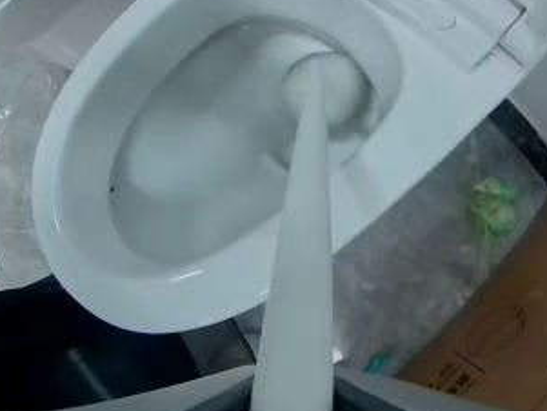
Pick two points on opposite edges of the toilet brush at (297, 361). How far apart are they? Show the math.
Actual size ~ 2.5 cm
Edges: (256, 357), (334, 366)
Size in the image = sqrt((334 - 256)**2 + (366 - 357)**2) = 79 px
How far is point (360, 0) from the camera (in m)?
0.22
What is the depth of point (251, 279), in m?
0.21
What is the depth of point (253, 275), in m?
0.21
